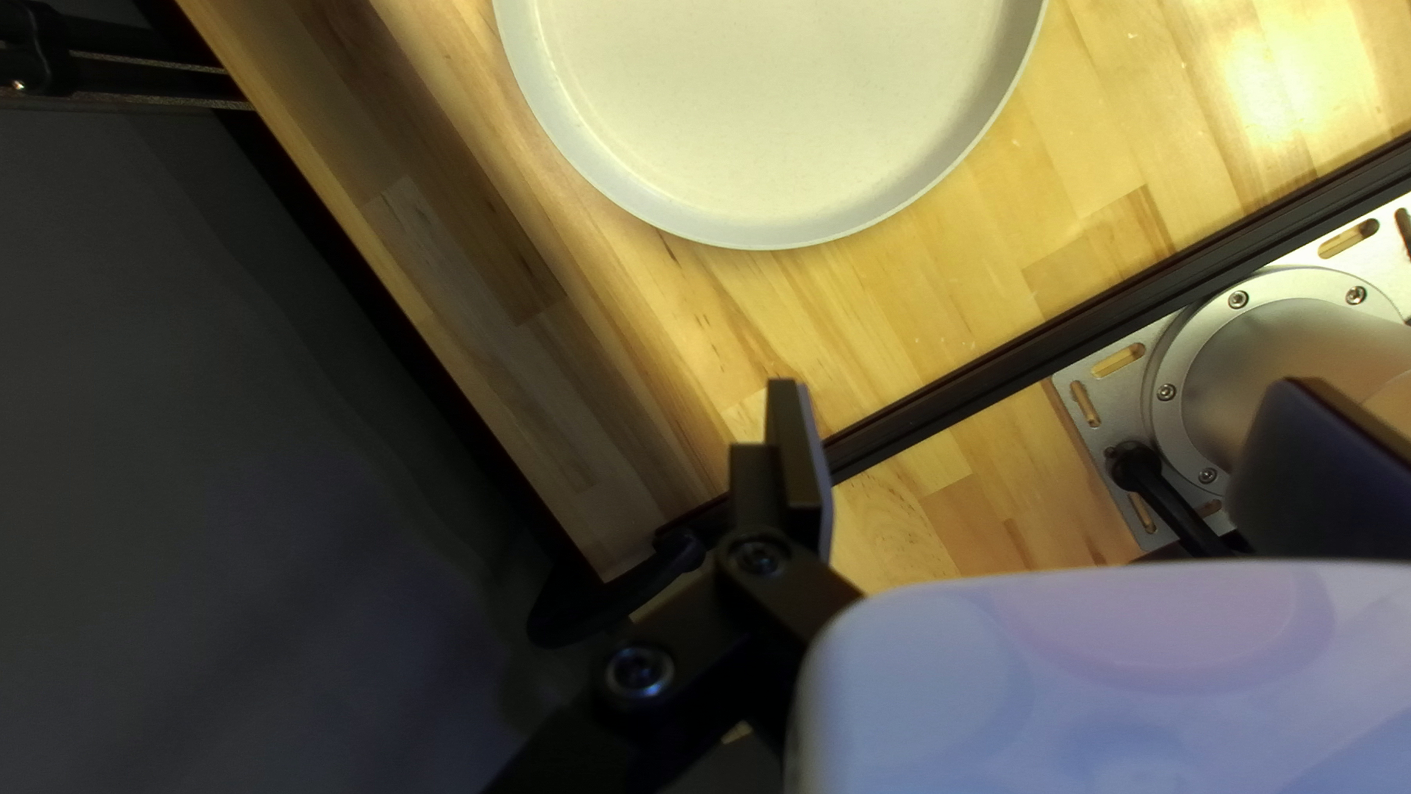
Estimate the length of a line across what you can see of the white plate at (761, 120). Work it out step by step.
Actual size ≈ 21.3 cm
Opposite edges: (541, 124), (988, 124)
Size in the image = 988 - 541 = 447 px
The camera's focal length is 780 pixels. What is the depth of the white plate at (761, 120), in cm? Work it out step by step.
Depth = focal length × actual size / size in the image = 780 × 21.3 / 447 = 37.2 cm
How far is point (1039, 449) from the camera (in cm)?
43.4
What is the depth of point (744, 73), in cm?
37.6
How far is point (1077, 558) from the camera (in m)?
0.455
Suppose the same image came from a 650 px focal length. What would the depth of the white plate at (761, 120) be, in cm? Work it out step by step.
Depth = focal length × actual size / size in the image = 650 × 21.3 / 447 = 31.0 cm
